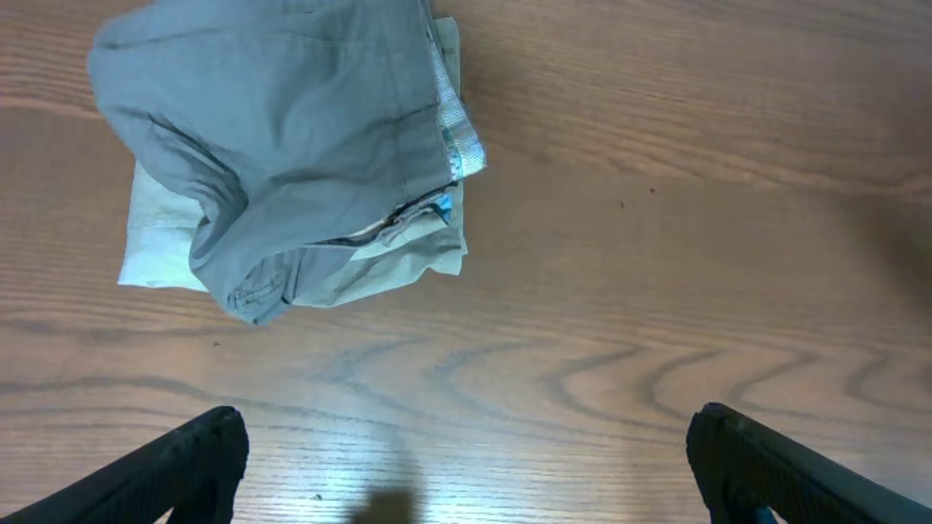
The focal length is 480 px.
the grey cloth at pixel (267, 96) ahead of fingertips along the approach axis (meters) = 0.336
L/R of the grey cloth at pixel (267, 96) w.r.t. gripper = left
